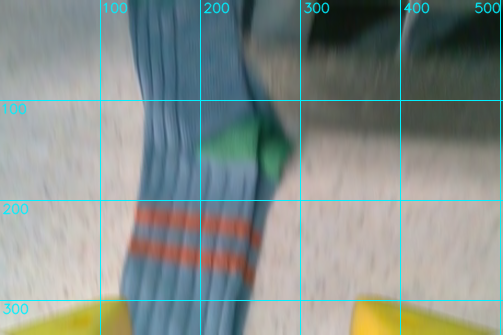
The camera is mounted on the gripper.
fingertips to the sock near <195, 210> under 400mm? yes
